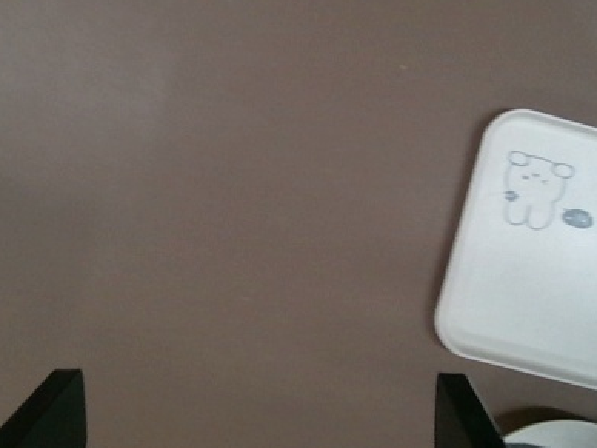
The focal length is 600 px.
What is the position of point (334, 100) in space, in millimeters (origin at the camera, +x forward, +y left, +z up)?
(510, -31, 107)

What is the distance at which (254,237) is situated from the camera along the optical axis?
20.44 inches

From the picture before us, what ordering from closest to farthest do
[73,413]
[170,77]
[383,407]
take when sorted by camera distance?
[73,413] < [170,77] < [383,407]

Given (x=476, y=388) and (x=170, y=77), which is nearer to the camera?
(x=170, y=77)

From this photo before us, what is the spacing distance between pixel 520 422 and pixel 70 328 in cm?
40.5

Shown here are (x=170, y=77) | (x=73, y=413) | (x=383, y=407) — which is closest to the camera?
(x=73, y=413)

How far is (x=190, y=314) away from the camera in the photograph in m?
0.524

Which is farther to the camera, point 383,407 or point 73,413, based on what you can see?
point 383,407

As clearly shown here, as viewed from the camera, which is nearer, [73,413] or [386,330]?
[73,413]

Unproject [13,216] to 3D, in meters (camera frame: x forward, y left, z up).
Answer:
(0.511, 0.246, 0.007)

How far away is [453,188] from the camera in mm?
521

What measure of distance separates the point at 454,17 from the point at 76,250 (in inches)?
15.15

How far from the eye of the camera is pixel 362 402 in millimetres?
535

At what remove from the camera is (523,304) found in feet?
1.726

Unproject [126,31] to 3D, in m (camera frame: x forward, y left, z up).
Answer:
(0.499, 0.147, 0.165)

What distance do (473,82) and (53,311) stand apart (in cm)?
41.5

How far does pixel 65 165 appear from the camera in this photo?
0.508 m

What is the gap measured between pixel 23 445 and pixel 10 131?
447 mm

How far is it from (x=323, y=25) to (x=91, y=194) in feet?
0.812

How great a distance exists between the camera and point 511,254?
522 mm

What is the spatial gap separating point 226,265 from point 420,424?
22.1 cm

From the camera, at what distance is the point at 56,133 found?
505 millimetres

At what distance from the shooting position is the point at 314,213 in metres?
0.519
